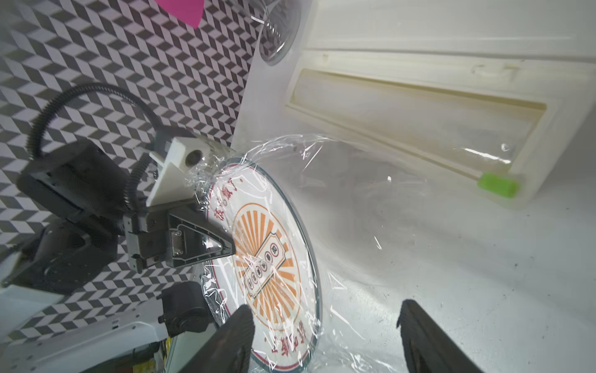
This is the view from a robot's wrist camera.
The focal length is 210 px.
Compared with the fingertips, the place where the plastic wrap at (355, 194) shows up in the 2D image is higher.
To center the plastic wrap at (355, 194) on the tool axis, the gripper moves 3 inches to the right and 2 inches down.
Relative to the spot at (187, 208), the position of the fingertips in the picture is lower.
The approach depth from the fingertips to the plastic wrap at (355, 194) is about 8 inches.
